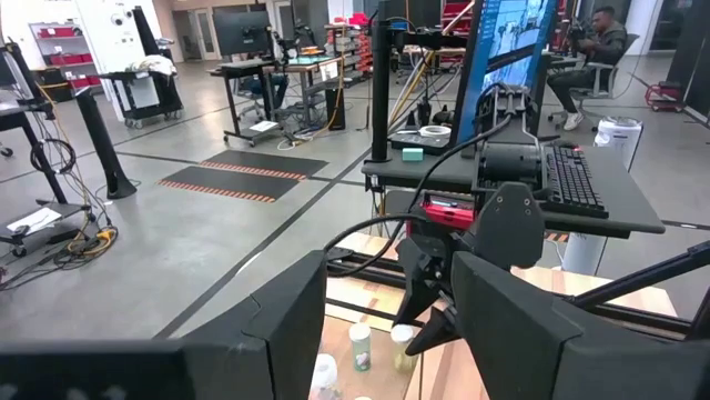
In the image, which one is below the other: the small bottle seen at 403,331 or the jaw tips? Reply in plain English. The small bottle seen at 403,331 appears below the jaw tips in the image.
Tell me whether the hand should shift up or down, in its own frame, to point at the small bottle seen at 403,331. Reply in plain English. Go down.
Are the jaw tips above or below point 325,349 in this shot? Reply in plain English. The jaw tips appear above point 325,349 in the shot.
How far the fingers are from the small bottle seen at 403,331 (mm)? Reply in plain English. Close to 375 mm.
